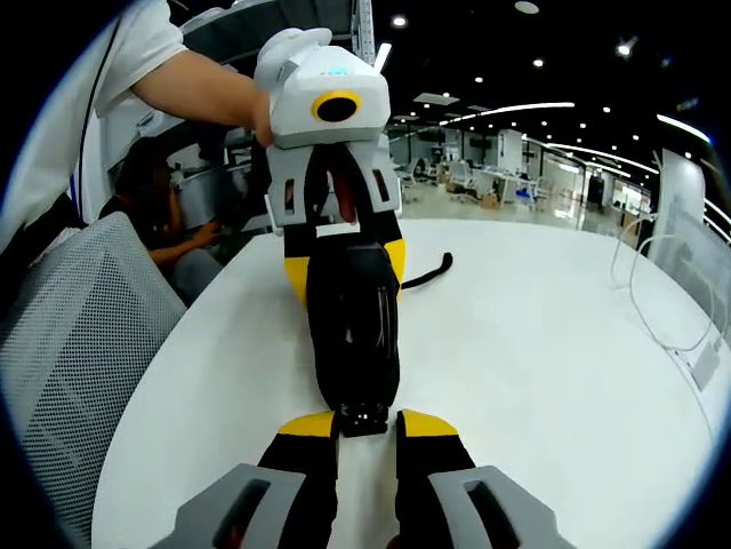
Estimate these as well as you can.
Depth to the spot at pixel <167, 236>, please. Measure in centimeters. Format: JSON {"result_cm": 85.1}
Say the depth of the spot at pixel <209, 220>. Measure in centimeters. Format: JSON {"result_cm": 99.9}
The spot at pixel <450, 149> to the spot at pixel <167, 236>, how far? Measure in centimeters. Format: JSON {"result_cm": 569.1}
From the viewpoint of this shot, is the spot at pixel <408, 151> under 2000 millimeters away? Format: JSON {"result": false}
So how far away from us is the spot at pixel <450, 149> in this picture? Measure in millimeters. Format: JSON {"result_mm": 4713}
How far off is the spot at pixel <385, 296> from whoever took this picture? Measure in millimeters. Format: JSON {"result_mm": 118}
